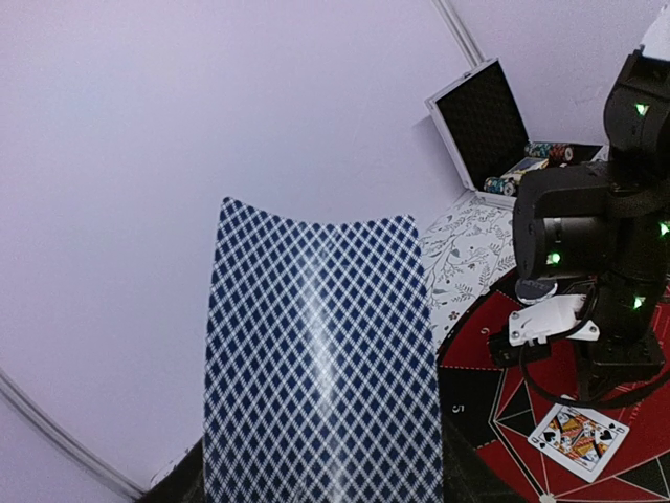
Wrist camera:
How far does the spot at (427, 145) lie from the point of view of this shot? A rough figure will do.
Roughly 721 millimeters.
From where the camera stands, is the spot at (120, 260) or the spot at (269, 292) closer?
The spot at (269, 292).
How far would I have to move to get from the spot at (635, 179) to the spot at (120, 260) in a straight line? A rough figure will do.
Roughly 632 millimeters.
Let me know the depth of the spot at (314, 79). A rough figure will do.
Roughly 602 millimeters.
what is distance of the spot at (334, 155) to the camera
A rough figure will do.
Roughly 636 millimeters.
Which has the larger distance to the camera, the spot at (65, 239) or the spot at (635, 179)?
The spot at (65, 239).
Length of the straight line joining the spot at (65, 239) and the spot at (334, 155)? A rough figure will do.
Roughly 489 millimeters.
